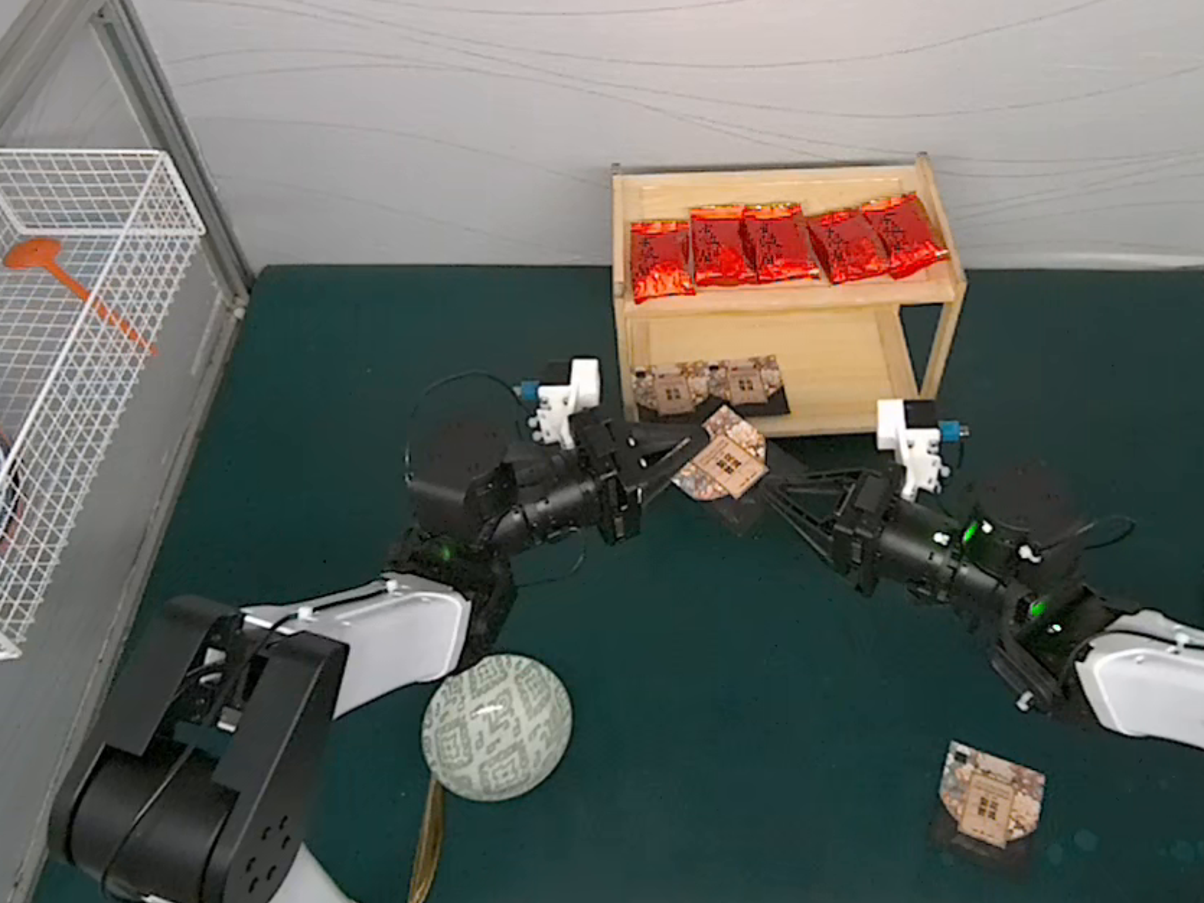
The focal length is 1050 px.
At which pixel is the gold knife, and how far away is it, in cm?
(420, 874), 81.8 cm
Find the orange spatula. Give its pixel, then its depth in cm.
(29, 253), 80.0 cm
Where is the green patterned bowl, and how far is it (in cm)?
(496, 726), 88.7 cm
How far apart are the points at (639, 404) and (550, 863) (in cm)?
44.3
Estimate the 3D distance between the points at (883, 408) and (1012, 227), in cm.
50.6
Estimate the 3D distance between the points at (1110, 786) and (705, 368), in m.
0.543
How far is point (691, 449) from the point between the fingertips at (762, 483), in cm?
6.1
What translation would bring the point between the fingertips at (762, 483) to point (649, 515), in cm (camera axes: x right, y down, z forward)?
-8.5, 2.4, 0.1
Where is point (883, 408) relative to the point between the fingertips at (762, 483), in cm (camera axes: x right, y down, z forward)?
9.3, -5.6, 1.0
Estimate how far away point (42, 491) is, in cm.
62.8
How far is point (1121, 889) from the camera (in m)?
0.822
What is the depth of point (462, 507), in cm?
67.4
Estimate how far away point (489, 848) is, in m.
0.834
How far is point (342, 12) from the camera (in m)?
1.010
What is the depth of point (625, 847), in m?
0.838
